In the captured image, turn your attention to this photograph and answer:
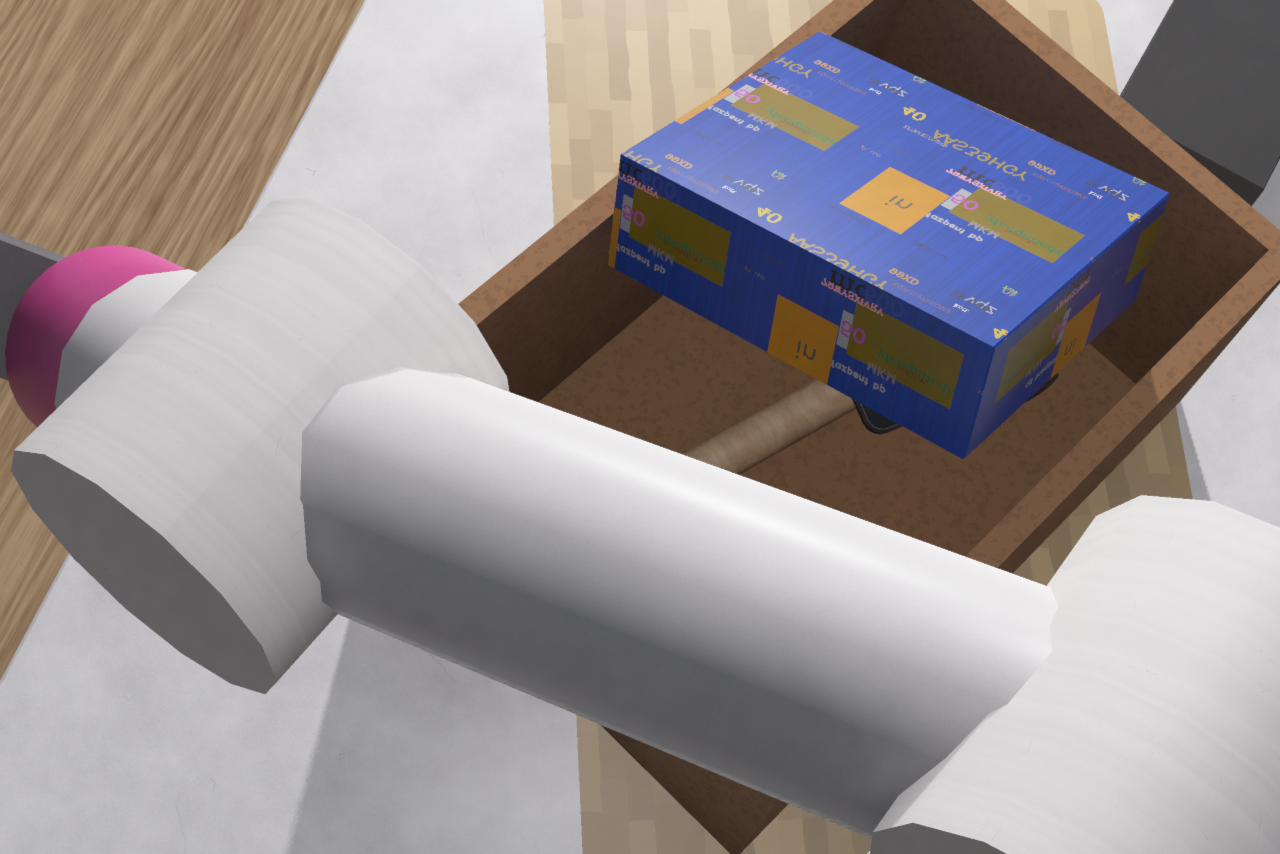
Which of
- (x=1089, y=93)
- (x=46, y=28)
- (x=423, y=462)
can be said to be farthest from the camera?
(x=46, y=28)

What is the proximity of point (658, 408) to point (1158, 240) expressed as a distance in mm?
281

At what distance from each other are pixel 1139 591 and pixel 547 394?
69.5 centimetres

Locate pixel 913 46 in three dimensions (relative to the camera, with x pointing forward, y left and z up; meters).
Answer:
(1.137, -0.150, 0.208)

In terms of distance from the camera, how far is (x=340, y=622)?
106.6cm

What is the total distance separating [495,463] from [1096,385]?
73.6 cm

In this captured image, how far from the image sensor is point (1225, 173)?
122.4 centimetres

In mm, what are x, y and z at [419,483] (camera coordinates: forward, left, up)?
(510, 54, -14)

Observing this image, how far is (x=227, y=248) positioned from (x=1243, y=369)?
79.1 centimetres

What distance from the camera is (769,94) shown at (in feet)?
3.29

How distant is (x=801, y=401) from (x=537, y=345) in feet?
0.52

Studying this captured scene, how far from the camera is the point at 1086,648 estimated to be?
45.5 centimetres

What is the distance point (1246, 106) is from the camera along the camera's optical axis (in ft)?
4.08

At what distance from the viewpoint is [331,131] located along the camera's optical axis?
1.19 meters

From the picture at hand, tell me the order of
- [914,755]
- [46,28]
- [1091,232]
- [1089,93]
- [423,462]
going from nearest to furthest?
1. [914,755]
2. [423,462]
3. [1091,232]
4. [1089,93]
5. [46,28]

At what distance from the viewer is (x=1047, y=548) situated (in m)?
1.14

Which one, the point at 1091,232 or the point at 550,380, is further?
the point at 550,380

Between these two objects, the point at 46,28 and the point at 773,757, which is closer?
the point at 773,757

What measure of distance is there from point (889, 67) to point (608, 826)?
40.4 cm

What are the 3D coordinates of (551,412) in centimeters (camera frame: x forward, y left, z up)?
(53.3, 2.3, 0.4)

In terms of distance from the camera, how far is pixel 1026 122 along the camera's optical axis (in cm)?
110.8

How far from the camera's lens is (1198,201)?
105.0 centimetres

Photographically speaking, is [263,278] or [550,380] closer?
[263,278]
